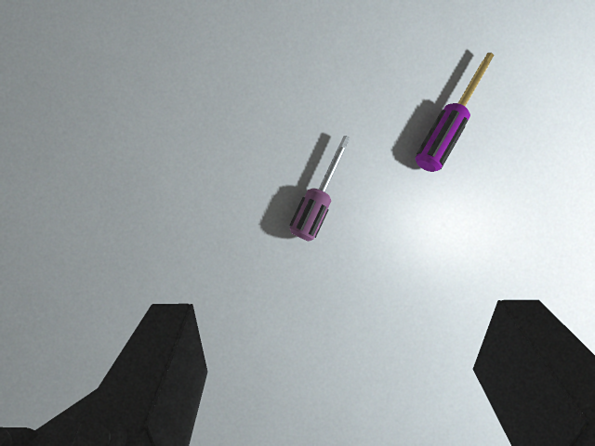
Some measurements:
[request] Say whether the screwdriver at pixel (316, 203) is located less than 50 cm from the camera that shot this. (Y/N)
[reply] Y.
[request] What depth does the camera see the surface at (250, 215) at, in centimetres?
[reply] ~27.3 cm.
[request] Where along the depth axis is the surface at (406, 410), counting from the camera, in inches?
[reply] ~13.2 in.
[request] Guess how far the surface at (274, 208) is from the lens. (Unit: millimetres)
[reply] ~279 mm.
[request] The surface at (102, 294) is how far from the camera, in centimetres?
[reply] ~24.4 cm.
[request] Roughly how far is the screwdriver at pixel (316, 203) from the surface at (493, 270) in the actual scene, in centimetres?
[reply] ~21.7 cm.
